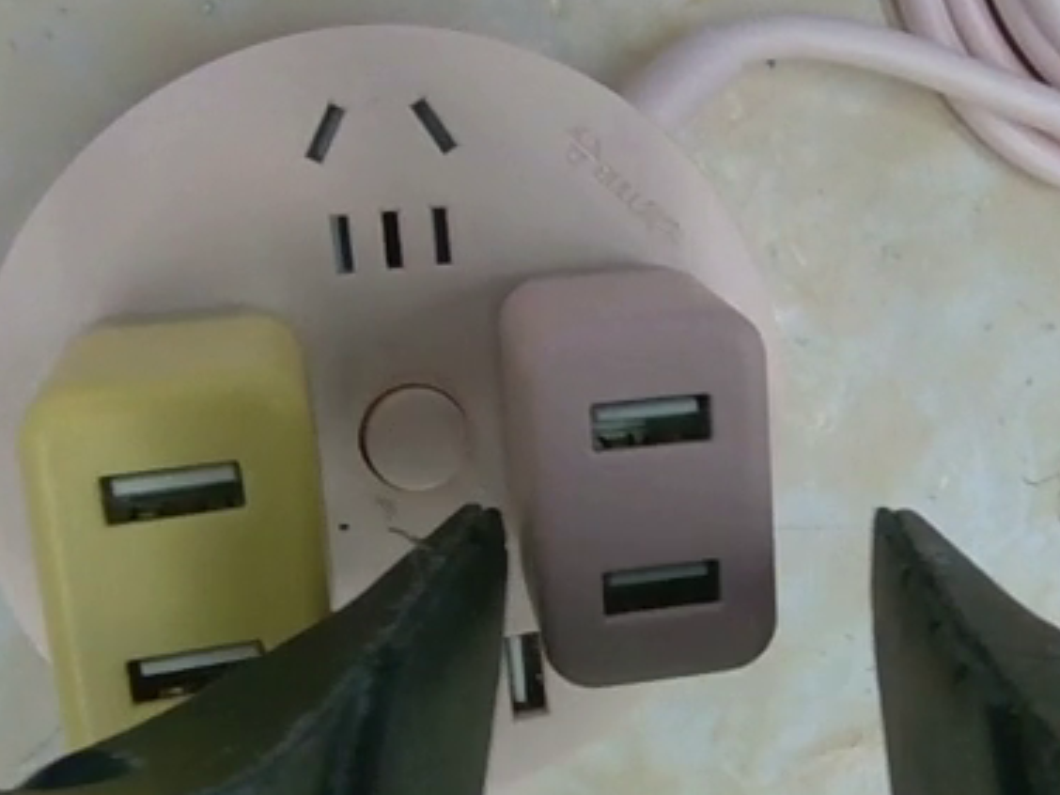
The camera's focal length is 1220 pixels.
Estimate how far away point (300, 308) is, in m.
0.151
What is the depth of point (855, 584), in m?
0.226
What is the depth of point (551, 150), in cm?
16.0
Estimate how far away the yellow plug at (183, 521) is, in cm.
10.6
